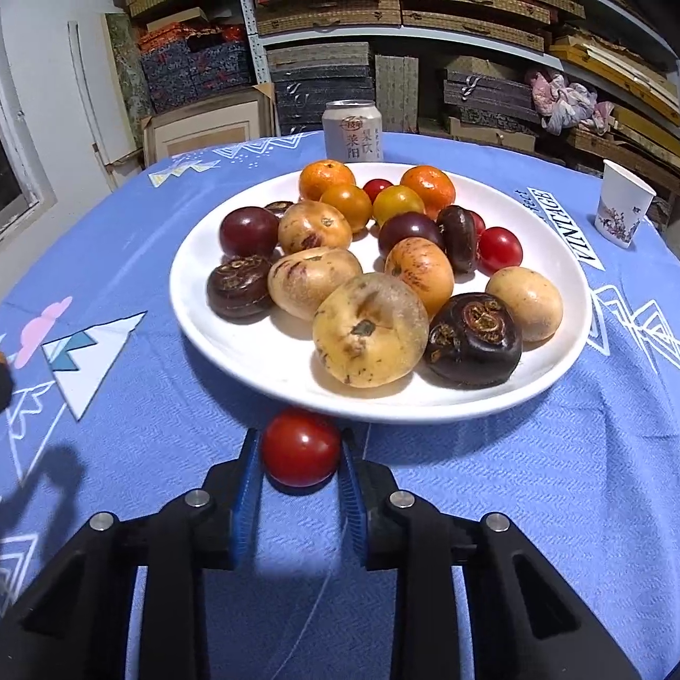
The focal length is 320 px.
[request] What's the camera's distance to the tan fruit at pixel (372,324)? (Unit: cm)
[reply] 11.6 centimeters.
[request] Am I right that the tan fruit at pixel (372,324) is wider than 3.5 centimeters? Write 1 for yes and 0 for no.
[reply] 1
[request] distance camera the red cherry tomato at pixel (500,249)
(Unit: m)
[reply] 0.166 meters.
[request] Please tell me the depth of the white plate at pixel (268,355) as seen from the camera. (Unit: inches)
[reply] 6.1 inches.
